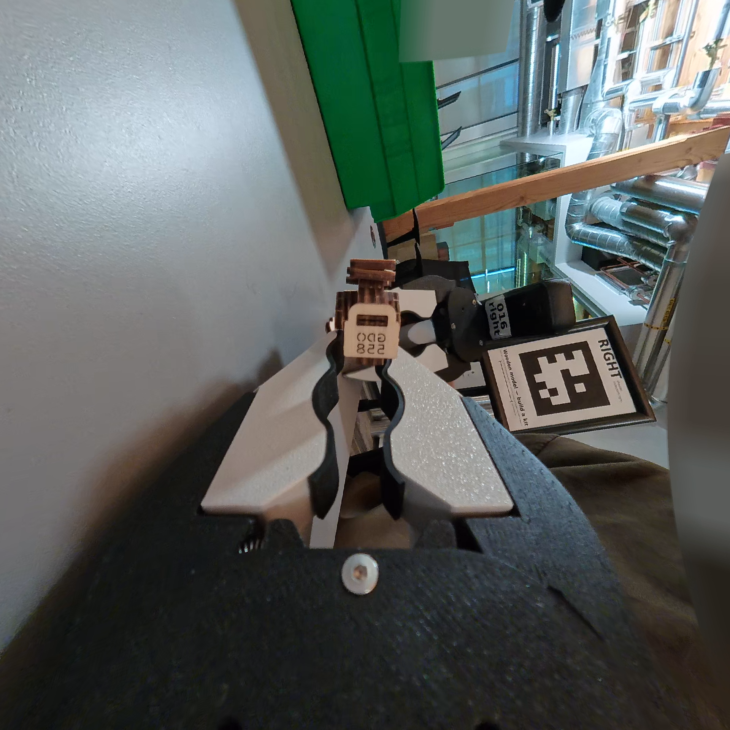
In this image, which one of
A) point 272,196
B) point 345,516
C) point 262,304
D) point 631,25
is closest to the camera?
point 262,304

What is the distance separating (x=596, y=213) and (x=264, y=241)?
4.286 m

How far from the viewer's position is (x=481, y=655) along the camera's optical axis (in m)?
0.042

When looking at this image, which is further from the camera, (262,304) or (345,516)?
(345,516)

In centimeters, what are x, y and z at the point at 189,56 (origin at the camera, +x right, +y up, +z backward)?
(-6.7, 11.7, -11.6)

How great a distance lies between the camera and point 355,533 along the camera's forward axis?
25.5cm

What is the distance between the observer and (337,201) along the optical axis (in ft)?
0.978

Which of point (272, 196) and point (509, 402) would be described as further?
point (509, 402)

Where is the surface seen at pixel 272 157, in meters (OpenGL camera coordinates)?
(-0.052, 0.117, -0.173)

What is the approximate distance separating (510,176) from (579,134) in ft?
4.570

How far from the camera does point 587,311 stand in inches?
131.96

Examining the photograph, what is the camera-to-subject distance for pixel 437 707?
3.8cm

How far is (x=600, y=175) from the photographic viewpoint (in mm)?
2283

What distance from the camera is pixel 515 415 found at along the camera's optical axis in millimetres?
702

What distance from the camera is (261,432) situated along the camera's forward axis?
0.267 feet

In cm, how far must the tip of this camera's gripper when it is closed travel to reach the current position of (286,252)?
7.0

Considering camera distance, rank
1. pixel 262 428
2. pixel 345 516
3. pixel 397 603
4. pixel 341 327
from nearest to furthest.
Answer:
pixel 397 603 < pixel 262 428 < pixel 341 327 < pixel 345 516

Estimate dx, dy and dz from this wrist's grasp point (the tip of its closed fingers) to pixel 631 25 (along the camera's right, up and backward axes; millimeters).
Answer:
(2638, 3341, -2876)

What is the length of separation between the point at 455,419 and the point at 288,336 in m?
0.105

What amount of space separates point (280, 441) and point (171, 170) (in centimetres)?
9.5

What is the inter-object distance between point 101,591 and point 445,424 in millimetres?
77

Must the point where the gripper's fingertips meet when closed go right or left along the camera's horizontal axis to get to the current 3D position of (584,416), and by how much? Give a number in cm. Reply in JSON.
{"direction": "right", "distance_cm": 48.2}

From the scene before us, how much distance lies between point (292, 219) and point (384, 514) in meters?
0.252

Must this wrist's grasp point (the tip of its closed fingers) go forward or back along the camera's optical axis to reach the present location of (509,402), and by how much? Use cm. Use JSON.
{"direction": "forward", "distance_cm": 55.9}

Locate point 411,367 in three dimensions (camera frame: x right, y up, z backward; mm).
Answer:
(16, -1, -108)

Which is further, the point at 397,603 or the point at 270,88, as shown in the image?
the point at 270,88

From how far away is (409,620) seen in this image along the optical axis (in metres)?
0.045
